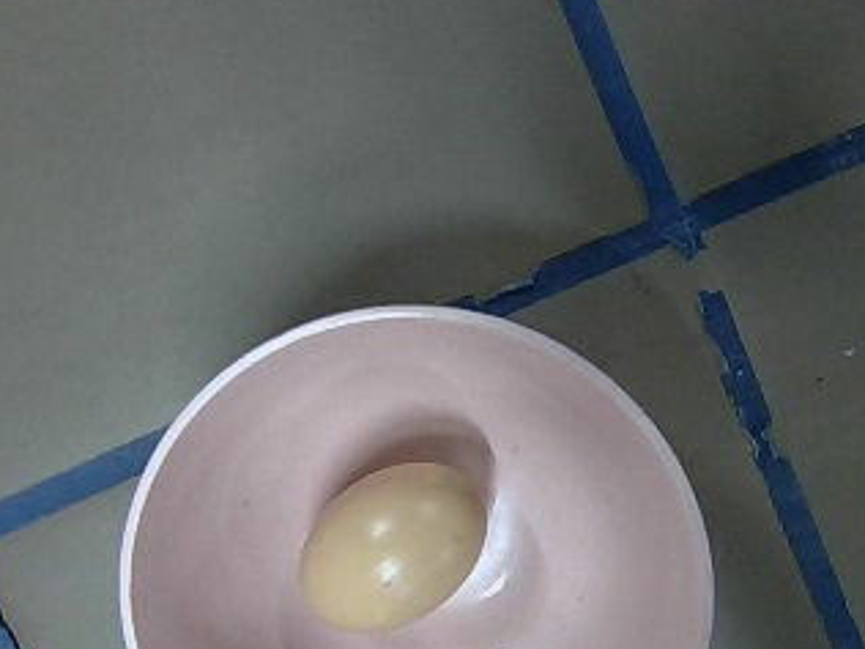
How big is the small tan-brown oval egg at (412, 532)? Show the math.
Actual size ≈ 5.6 cm
Edges: (311, 601), (475, 491)
Size in the image = √((475 - 311)² + (601 - 491)²) = 197 px
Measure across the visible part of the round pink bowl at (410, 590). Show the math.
Actual size ≈ 14.8 cm
Edges: (121, 590), (710, 590)
Size in the image = 710 - 121 = 589 px
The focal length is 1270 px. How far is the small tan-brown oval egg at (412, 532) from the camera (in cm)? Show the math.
Depth = focal length × actual size / size in the image = 1270 × 5.6 / 197 = 36.1 cm
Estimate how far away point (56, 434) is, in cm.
37.8
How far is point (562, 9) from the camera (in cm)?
35.6
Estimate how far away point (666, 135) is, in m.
0.364
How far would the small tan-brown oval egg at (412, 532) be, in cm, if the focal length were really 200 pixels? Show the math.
Depth = focal length × actual size / size in the image = 200 × 5.6 / 197 = 5.7 cm
